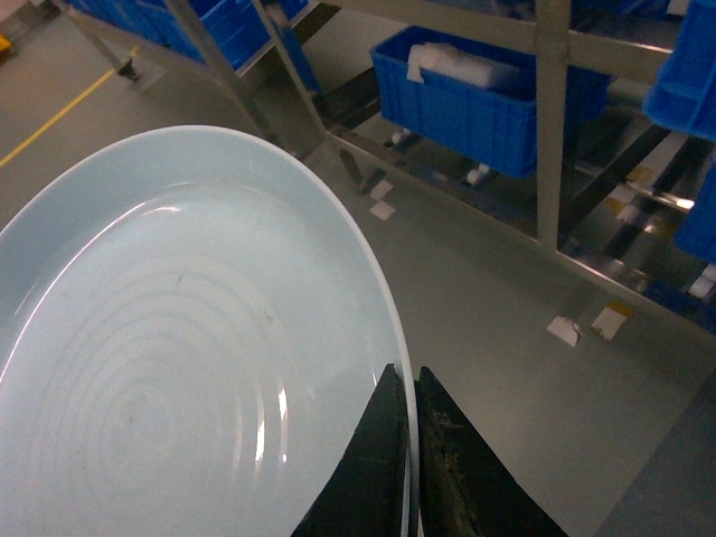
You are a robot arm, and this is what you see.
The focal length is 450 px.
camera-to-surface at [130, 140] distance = 14.2 cm
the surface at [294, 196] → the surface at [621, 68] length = 46.6 cm
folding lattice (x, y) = No folding lattice in this image
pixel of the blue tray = [459, 110]
